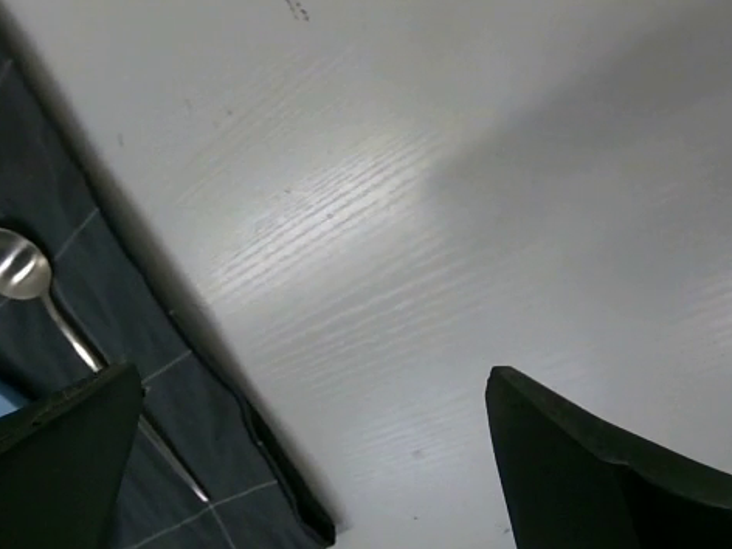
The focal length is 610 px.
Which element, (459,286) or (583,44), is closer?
(583,44)

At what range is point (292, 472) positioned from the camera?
0.343m

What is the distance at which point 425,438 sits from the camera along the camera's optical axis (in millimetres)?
315

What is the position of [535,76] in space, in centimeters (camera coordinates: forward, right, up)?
(25.2, 6.8, 8.0)

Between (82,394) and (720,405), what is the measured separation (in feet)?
0.861

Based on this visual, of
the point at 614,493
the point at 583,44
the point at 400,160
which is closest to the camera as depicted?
the point at 614,493

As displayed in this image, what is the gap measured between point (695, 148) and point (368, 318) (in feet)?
0.518

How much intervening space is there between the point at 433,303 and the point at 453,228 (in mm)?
37

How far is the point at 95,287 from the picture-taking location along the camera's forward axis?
0.342 metres

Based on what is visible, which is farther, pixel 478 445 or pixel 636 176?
pixel 478 445

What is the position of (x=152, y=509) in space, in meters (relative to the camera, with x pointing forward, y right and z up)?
(0.382, -0.139, -0.153)

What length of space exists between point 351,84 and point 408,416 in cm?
16.6

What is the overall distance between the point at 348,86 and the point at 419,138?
40 mm

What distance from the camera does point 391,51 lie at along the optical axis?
0.264m

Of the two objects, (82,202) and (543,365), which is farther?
(82,202)

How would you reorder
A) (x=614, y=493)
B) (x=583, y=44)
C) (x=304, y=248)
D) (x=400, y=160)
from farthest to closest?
1. (x=304, y=248)
2. (x=400, y=160)
3. (x=583, y=44)
4. (x=614, y=493)

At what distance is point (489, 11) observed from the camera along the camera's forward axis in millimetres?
249

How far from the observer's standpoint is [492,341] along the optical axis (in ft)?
0.951

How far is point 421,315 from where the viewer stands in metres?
0.296

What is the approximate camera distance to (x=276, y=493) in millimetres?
343

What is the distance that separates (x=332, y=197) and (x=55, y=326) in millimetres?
199

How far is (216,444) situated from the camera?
34.8cm

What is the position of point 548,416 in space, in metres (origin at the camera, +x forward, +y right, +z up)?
(0.109, 0.032, -0.025)
